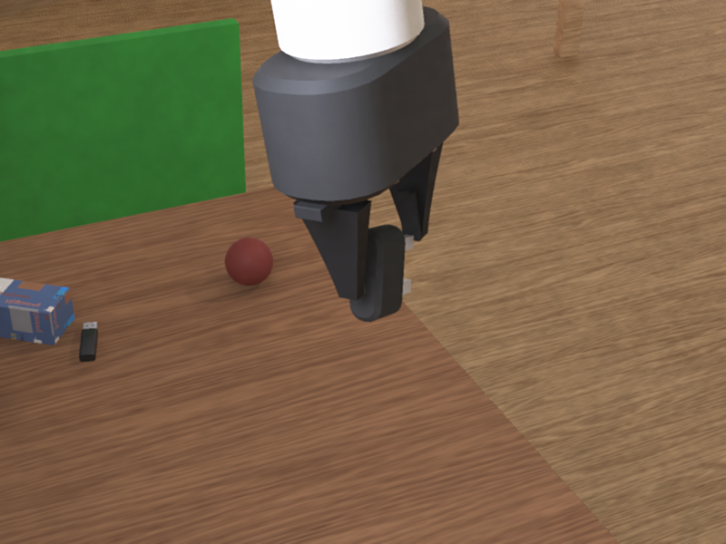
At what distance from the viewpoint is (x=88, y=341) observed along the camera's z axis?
1.032 meters

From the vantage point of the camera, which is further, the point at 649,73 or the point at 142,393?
the point at 649,73

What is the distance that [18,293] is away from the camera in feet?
3.432

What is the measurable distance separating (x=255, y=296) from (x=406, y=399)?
0.677 feet

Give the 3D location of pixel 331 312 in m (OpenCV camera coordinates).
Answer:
(-0.029, 0.038, 1.092)

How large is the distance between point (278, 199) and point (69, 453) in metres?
0.443

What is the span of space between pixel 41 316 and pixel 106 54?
1.446 ft

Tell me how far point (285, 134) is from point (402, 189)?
0.101 meters

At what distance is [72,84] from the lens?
4.444 ft

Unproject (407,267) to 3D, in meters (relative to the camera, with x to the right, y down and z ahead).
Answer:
(0.111, -0.013, 2.955)

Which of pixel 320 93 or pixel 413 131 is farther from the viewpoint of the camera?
pixel 413 131

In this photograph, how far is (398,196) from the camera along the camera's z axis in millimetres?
561

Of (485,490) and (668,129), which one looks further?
(668,129)

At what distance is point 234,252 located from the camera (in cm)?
110.3

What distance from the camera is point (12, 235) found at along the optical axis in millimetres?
1416

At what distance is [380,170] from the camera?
0.481m

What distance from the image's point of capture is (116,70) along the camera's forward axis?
1.369 metres
